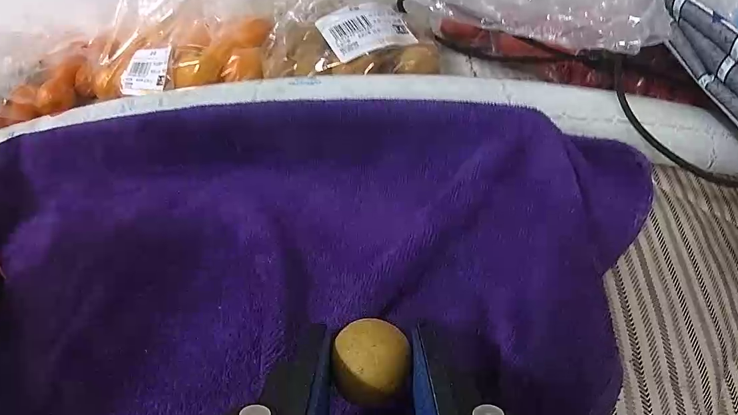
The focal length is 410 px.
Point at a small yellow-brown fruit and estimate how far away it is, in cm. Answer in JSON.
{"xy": [371, 352], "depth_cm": 10.6}
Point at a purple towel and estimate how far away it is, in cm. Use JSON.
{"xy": [168, 252], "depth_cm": 16.7}
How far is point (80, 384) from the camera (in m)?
0.129
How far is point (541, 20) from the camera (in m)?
0.186
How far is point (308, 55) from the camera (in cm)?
21.7
